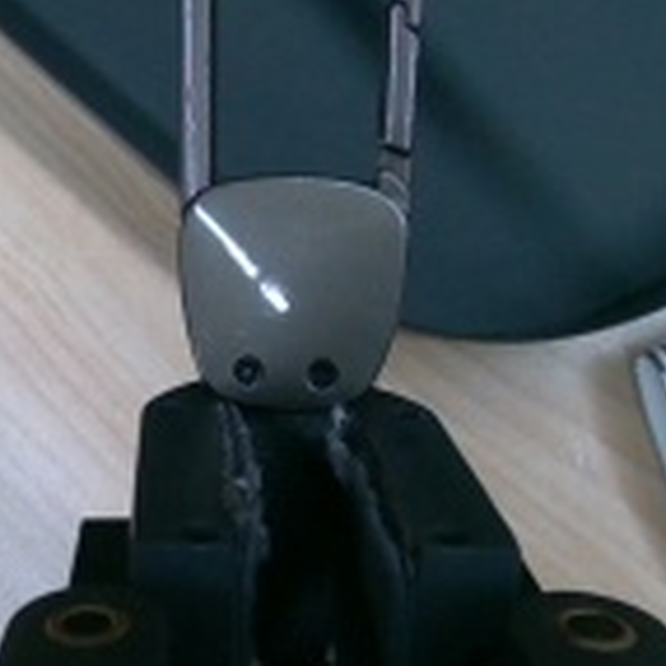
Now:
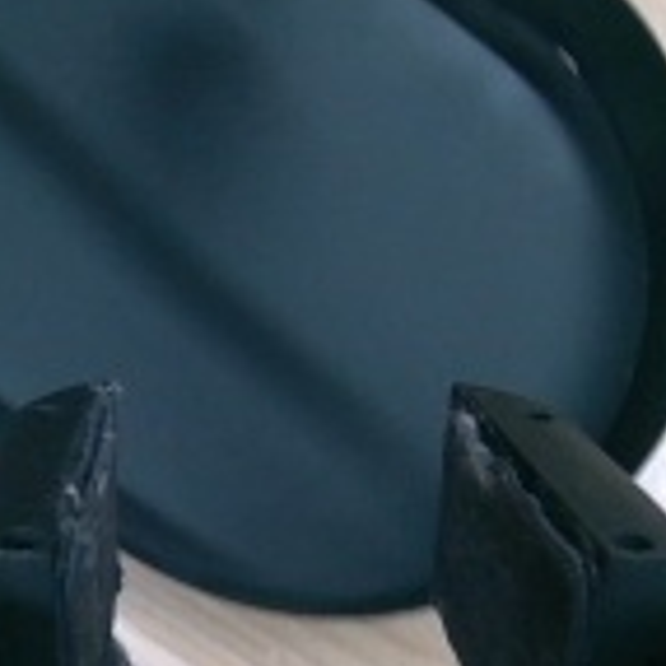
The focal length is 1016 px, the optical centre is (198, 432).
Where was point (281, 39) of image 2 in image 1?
out of view
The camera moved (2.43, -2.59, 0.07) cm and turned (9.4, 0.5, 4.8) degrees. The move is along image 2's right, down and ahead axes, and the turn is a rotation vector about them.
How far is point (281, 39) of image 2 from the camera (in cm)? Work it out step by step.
Match in image 1: out of view, so can't triangulate
Depth ≈ 23.5 cm
